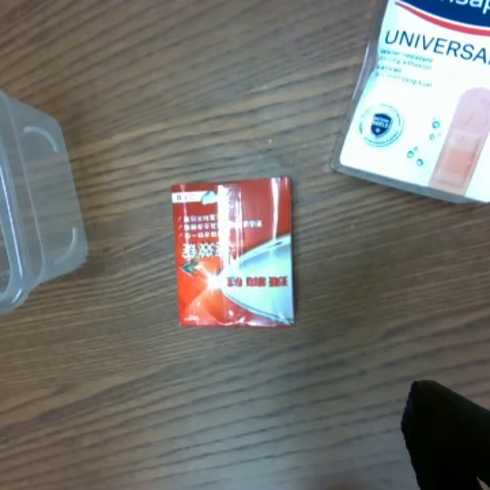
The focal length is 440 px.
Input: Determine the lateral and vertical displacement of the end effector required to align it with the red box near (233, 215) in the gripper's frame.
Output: 2.5 centimetres to the right, 2.1 centimetres down
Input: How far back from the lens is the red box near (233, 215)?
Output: 25.8 centimetres
